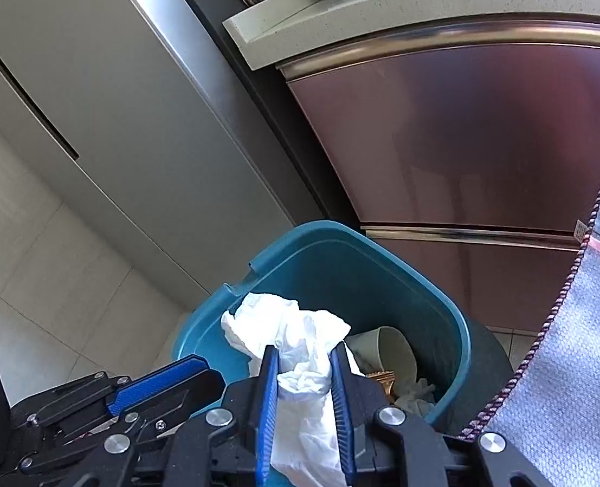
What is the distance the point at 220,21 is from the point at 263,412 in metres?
0.49

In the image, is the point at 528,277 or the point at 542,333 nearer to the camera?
the point at 542,333

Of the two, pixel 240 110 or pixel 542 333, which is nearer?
pixel 542 333

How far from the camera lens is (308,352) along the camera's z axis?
0.373 ft

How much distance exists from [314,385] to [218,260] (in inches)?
27.85

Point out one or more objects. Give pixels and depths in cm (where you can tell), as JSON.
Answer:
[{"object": "crumpled white tissue", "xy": [299, 348], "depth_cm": 11.5}, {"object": "steel fridge", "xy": [45, 77]}]

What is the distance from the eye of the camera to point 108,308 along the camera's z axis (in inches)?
43.61

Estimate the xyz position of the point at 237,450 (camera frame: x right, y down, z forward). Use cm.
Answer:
(-1.5, 4.7, 6.5)

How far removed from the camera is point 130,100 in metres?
0.44

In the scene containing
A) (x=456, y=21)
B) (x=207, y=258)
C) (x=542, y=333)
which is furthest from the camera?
(x=207, y=258)

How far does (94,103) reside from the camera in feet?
1.52

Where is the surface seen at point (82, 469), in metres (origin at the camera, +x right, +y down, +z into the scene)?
(-0.048, 0.048, 0.048)

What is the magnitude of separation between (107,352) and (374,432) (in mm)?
1366

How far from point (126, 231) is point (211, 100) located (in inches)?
24.97

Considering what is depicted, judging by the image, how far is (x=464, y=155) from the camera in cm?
39.2

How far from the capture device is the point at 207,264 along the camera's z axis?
83.4 cm

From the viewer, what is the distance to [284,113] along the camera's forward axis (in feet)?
1.62

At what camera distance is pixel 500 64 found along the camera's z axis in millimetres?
271
